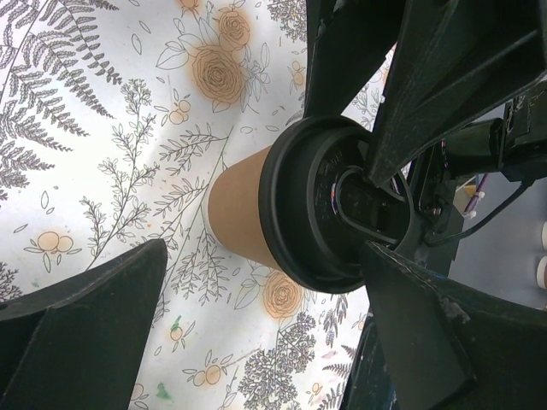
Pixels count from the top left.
1. Farther one, pixel 482,280 or pixel 279,116?
Pixel 482,280
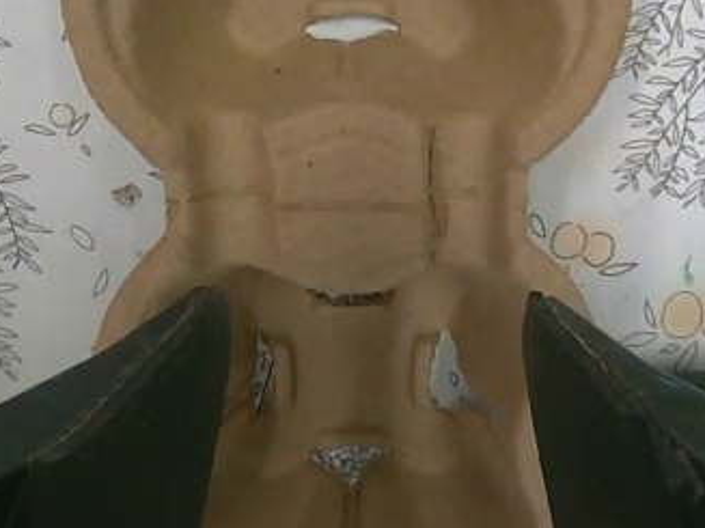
2. Farther one, pixel 220,380 or pixel 61,31?
Pixel 61,31
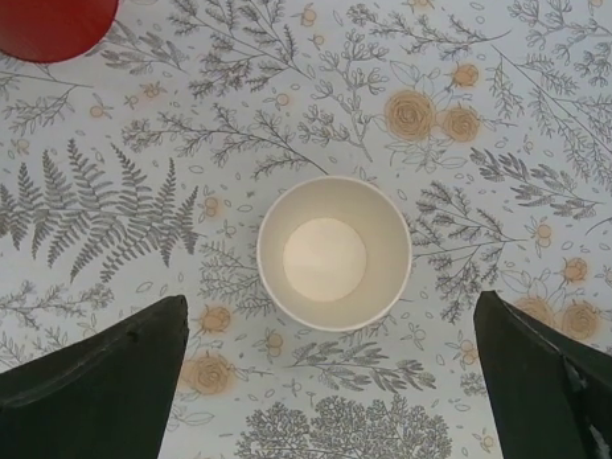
3. Farther one, pixel 524,99 or pixel 502,367?
Pixel 524,99
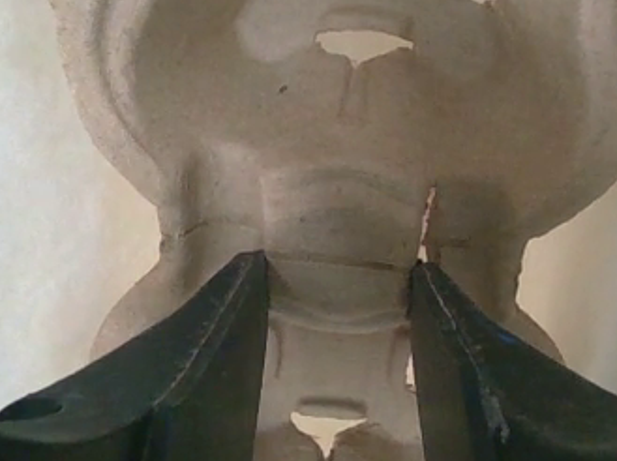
4. Farther one, pixel 212,201 or pixel 32,428?
Pixel 212,201
